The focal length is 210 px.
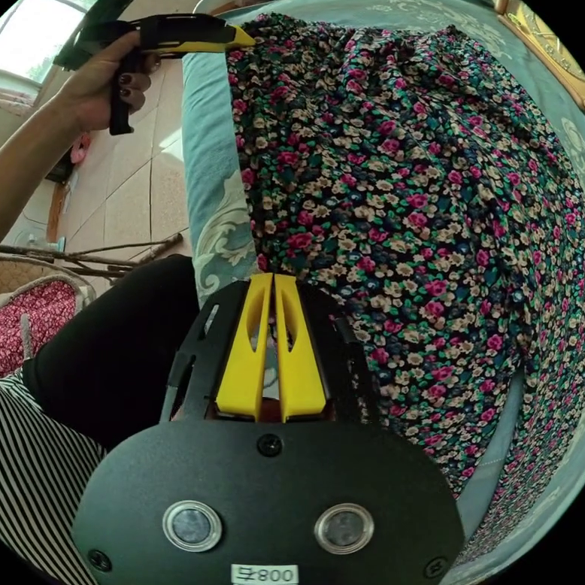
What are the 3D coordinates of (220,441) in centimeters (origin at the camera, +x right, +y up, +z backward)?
(-1.7, -3.9, -4.4)

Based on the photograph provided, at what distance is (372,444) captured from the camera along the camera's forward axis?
0.05 m

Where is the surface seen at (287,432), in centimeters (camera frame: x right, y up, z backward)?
(0.0, -3.7, -4.9)

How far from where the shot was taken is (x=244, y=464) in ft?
0.13

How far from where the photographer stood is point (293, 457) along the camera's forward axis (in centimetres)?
4.4

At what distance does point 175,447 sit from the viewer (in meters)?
0.04

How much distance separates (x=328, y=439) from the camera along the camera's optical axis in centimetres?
4.8

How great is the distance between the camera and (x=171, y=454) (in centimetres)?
3.9

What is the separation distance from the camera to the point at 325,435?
4.9cm

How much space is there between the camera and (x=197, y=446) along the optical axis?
0.04m

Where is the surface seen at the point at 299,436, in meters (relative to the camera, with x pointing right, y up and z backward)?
(0.003, -0.038, -0.048)

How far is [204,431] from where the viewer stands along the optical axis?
0.148ft
